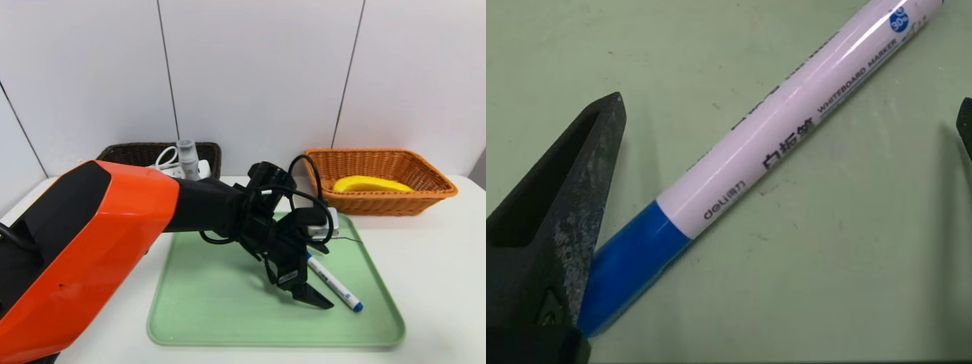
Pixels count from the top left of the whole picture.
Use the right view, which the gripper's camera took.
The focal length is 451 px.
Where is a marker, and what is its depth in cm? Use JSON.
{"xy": [803, 99], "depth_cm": 12.2}
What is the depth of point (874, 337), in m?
0.120
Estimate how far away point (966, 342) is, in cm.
11.8
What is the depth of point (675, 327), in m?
0.124
